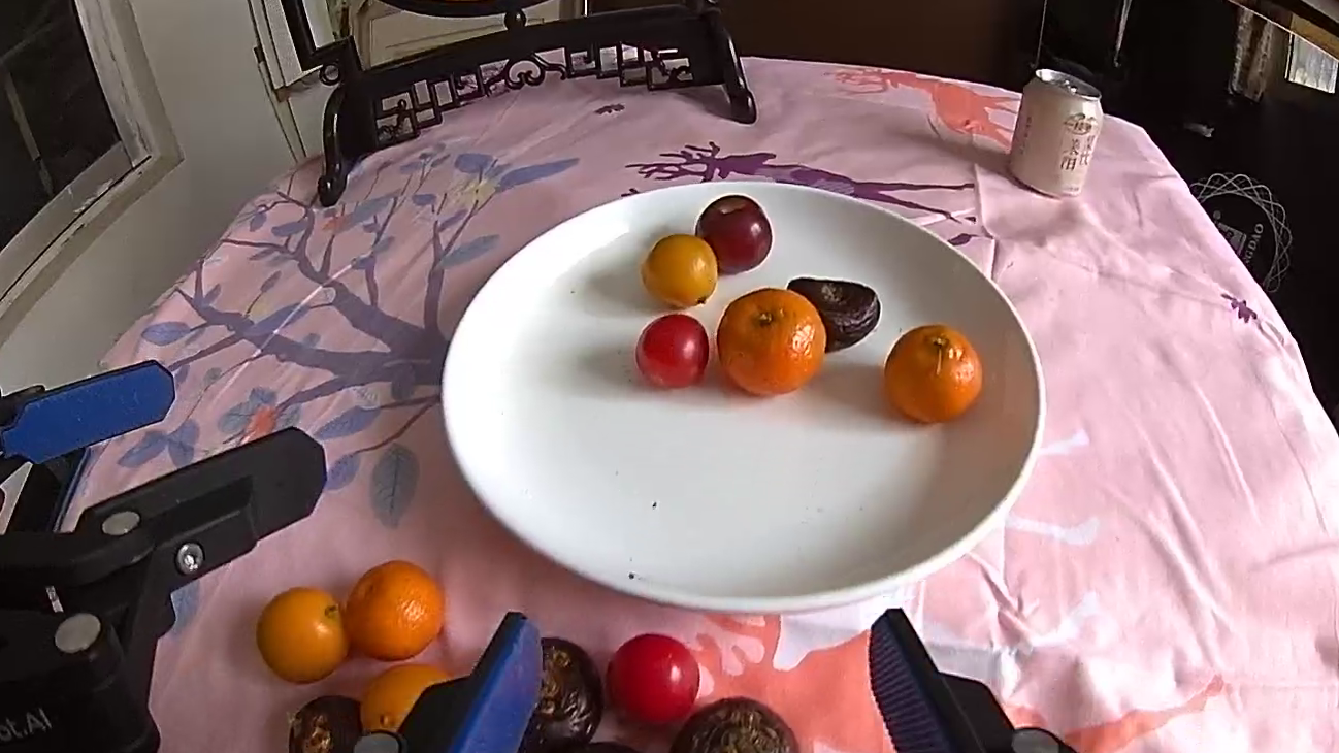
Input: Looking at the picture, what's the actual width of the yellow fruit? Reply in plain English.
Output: That'd be about 3.7 centimeters.
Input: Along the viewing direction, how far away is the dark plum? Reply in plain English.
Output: The dark plum sits about 30.2 centimeters away.
